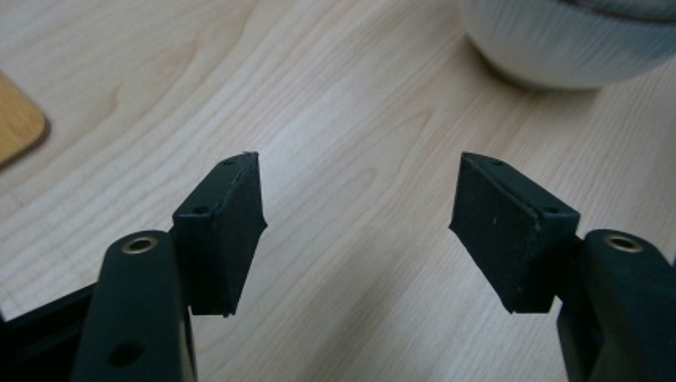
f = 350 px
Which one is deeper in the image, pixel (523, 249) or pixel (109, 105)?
Pixel (109, 105).
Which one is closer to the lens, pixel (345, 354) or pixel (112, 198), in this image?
Pixel (345, 354).
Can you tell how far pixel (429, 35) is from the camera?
209 mm.
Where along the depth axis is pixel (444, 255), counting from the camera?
147 mm.
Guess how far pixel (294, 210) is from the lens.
153 mm.
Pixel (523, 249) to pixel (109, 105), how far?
194 mm.
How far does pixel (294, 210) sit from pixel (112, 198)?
81 mm.
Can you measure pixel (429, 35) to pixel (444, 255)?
137 mm.
